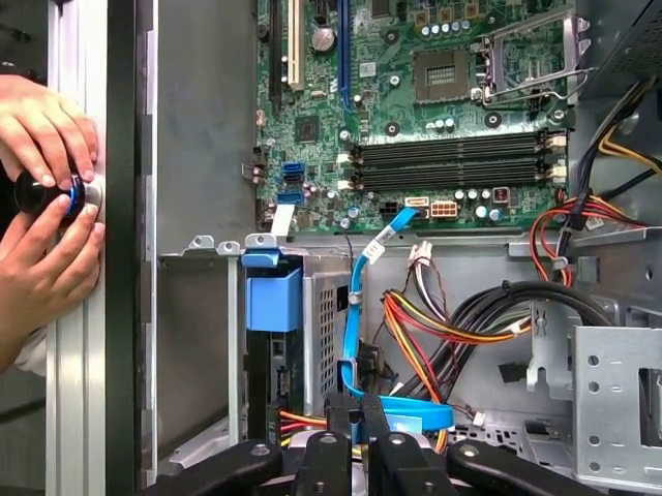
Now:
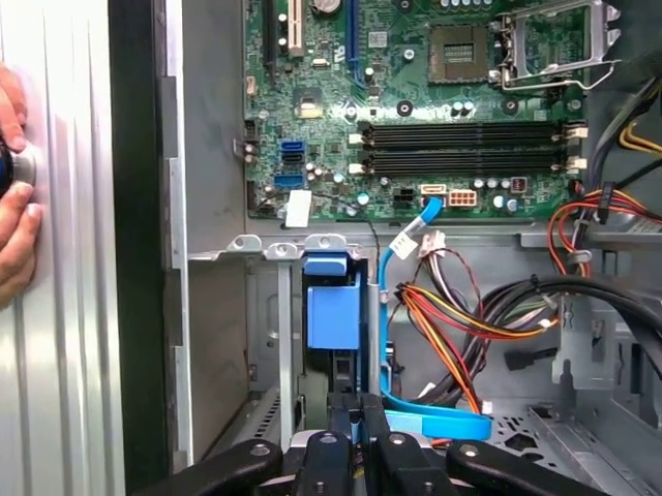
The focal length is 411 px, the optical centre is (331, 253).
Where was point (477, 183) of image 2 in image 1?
[458, 194]
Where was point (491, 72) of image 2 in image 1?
[473, 90]
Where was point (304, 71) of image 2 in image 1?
[304, 102]
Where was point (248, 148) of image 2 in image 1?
[256, 171]
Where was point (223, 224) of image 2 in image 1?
[228, 236]
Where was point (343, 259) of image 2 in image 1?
[275, 254]
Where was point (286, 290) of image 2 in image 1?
[233, 282]
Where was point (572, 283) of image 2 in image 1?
[539, 288]
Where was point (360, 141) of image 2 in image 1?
[347, 160]
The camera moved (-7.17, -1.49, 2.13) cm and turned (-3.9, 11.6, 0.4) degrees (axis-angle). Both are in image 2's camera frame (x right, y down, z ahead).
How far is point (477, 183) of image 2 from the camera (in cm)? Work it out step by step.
Same point in image 1: (458, 194)
Lens distortion: small
With the camera's turn undone = (458, 194) rotated by (3.9, -11.6, -0.4) degrees = (372, 167)
Disparity in x = 372 − 477 = -105 px
Pixels from centre = 372 − 331 = 41 px
Depth = (focal length × move right − pixels from centre × move ahead) ÷ disparity = (411 × (-7.17) − 41 × 2.13) ÷ (-105) = (-2946.87 − 87.33) ÷ (-105) = -3034.2 ÷ (-105) = 28.9 cm
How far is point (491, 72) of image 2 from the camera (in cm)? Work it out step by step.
Same point in image 1: (473, 90)
Lens distortion: small
With the camera's turn undone = (473, 90) rotated by (3.9, -11.6, -0.4) degrees = (386, 65)
Disparity in x = 386 − 491 = -105 px
Pixels from centre = 386 − 331 = 55 px
Depth = (focal length × move right − pixels from centre × move ahead) ÷ disparity = (411 × (-7.17) − 55 × 2.13) ÷ (-105) = (-2946.87 − 117.15) ÷ (-105) = -3064.02 ÷ (-105) = 29.2 cm
